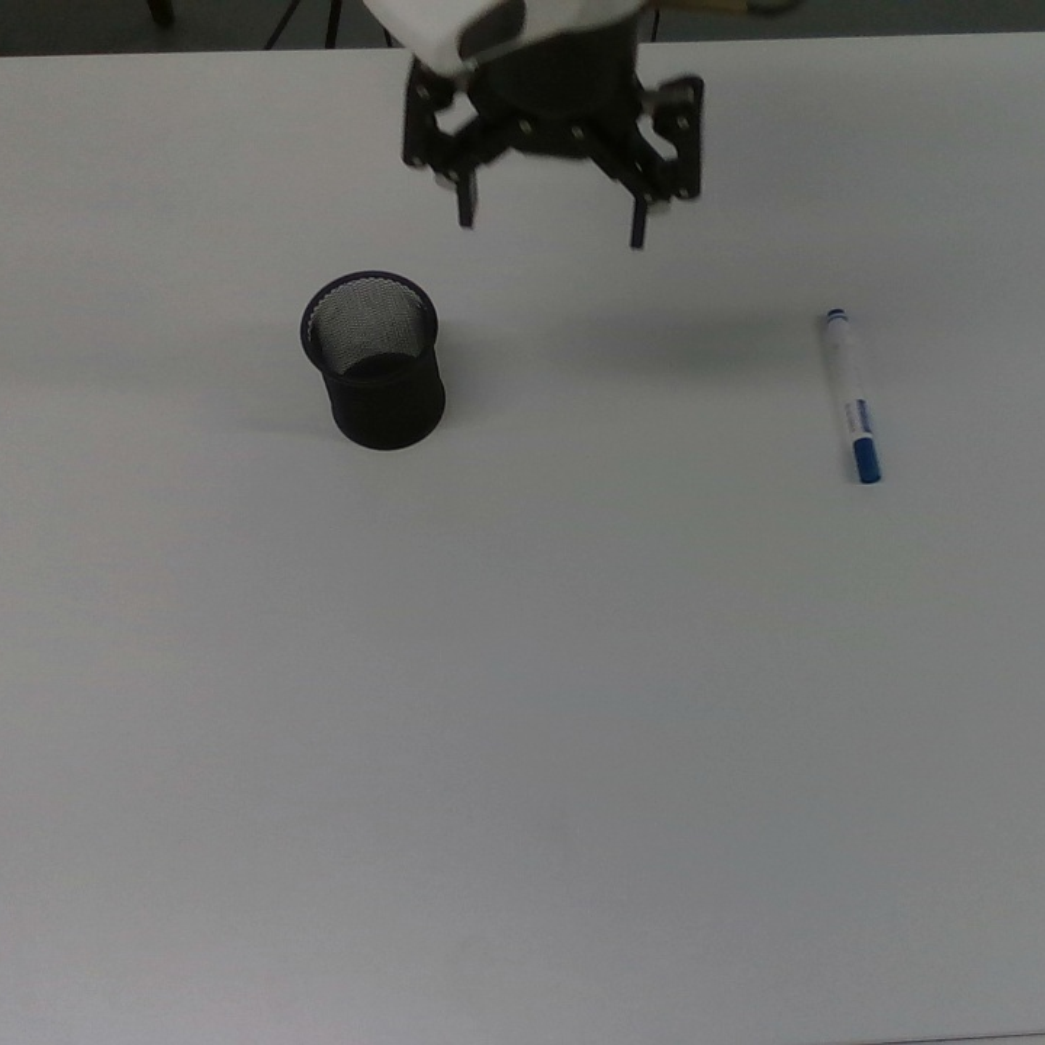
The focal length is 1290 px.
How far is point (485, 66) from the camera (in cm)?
57.4
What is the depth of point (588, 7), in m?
0.52
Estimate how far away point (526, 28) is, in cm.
52.0
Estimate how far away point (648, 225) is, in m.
0.68
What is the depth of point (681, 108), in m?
0.60
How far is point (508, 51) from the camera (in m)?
0.56
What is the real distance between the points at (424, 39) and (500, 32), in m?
0.03
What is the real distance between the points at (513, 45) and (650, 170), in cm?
12.5
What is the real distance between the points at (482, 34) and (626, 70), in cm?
9.6
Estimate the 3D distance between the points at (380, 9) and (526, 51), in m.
0.07
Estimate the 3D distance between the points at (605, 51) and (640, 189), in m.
0.10
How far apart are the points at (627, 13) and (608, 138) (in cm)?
7.9
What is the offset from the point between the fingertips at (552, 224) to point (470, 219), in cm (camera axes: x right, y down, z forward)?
-4.3, 0.0, -1.2
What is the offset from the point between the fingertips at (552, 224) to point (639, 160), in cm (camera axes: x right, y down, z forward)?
4.7, -2.4, -3.9
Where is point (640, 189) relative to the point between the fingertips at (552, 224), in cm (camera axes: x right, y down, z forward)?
4.7, -0.6, -4.8
